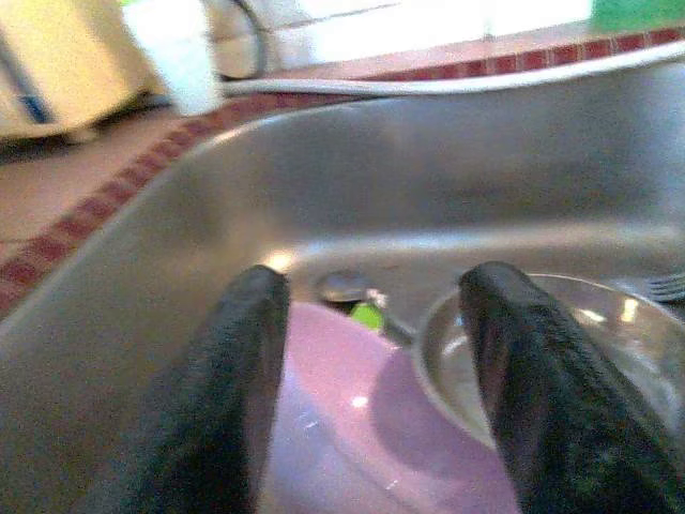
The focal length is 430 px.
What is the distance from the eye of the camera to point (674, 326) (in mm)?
260

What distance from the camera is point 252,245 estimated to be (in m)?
0.363

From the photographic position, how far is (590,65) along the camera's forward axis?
273mm

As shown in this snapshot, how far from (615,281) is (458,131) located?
6.14 inches

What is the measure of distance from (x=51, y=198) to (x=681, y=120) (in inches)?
15.82

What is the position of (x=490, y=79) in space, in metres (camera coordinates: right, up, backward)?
(0.100, 0.116, -0.291)

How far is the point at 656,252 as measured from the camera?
30.9cm

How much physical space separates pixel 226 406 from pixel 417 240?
0.321 metres

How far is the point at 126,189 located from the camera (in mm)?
271

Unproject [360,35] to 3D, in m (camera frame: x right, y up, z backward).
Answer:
(0.016, 0.191, -0.379)

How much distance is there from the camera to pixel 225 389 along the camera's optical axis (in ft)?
0.203

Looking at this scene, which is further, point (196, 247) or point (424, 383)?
point (196, 247)

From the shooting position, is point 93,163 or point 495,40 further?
point 495,40

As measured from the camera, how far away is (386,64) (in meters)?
0.347

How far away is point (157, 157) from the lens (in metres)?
0.299

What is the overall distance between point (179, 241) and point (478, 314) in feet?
0.839

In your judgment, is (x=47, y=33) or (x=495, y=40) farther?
(x=495, y=40)

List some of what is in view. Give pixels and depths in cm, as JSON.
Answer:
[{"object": "purple dish", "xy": [353, 429], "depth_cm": 21.8}, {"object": "round steel bowl", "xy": [452, 364], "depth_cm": 26.2}]
